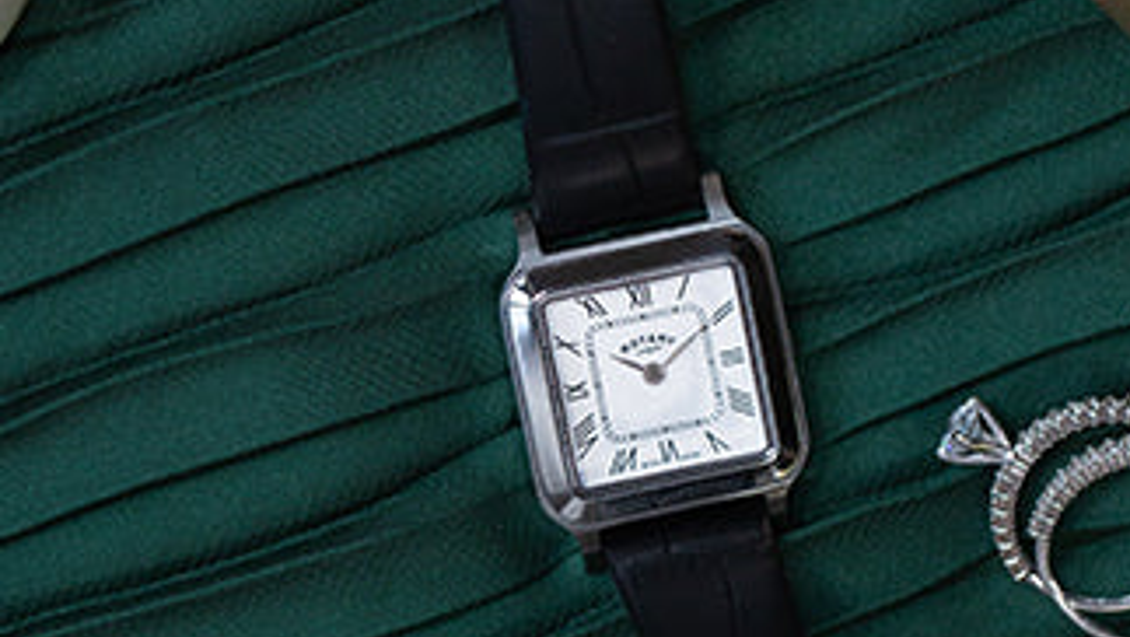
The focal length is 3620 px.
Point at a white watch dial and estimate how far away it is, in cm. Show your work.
Pixel: (659, 376)
Endpoints: (554, 376), (760, 376)
Span in the image = 760 - 554 = 206 px
Physical span: about 2.0 cm
Depth = focal length * physical span / span in the image = 3620 * 2.0 / 206 = 35.1 cm
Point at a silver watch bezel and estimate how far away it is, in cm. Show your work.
Pixel: (617, 271)
Endpoints: (648, 229), (652, 519)
Span in the image = sqrt((652 - 648)^2 + (519 - 229)^2) = 290 px
Physical span: about 2.9 cm
Depth = focal length * physical span / span in the image = 3620 * 2.9 / 290 = 36.2 cm
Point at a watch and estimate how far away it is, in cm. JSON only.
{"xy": [652, 320], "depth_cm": 35.6}
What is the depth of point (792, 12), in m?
0.362
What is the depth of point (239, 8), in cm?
36.3
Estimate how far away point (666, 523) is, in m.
0.361
